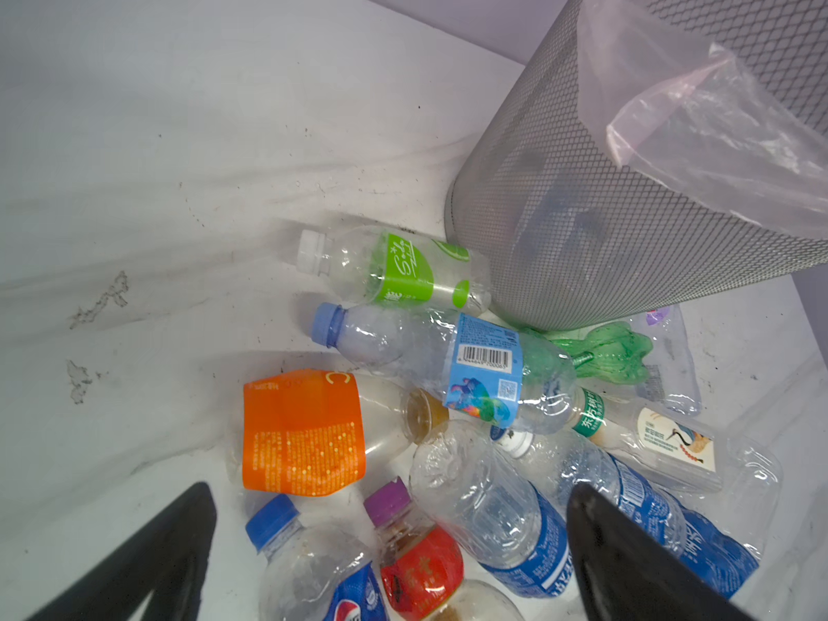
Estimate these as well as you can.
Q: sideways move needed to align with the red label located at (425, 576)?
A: right: 0.9 in
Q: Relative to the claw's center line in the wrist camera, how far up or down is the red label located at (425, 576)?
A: down: 6.2 in
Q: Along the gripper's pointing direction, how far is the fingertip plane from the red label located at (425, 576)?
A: 2.6 in
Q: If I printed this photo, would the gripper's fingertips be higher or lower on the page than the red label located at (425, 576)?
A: higher
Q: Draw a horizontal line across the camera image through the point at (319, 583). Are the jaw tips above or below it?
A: above
